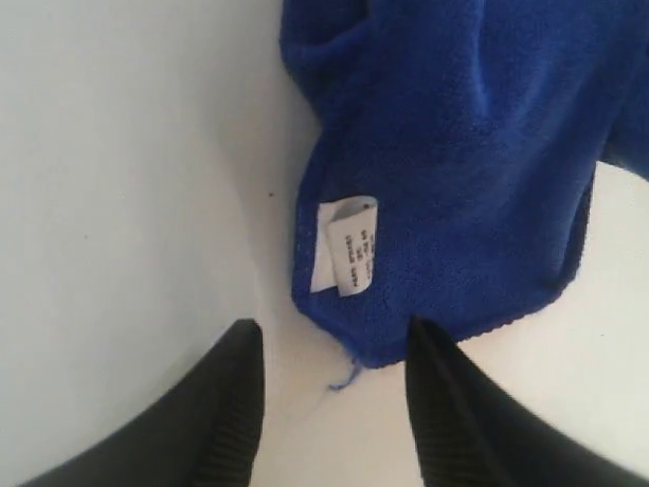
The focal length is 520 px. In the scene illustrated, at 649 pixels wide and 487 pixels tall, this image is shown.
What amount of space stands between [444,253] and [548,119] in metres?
0.046

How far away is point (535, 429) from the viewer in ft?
0.247

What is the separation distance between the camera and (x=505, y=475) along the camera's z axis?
0.209 feet

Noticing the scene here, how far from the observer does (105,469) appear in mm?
65

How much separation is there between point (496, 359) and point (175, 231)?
13.2 centimetres

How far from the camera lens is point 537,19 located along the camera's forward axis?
0.383 feet

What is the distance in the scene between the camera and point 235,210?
132mm

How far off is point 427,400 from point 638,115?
9.5 cm

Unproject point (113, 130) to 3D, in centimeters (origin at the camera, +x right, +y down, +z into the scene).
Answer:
(-4.6, -2.5, 11.5)

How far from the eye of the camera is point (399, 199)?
0.431ft

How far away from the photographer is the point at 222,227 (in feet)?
0.429

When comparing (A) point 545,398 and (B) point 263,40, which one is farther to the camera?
(A) point 545,398

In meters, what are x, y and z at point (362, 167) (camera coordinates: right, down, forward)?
(0.009, -0.018, 0.123)

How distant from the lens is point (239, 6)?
127 millimetres

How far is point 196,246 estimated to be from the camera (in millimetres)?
128

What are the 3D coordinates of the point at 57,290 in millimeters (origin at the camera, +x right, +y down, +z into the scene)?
(-56, 10, 112)

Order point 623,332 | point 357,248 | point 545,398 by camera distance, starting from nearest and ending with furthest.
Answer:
point 357,248
point 545,398
point 623,332

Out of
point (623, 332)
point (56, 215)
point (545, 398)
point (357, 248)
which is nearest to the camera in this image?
point (56, 215)

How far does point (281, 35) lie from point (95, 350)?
86 mm

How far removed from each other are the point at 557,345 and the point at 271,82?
0.165 m

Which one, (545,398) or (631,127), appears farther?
(545,398)

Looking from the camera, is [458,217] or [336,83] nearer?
[336,83]

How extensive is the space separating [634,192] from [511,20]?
0.182m
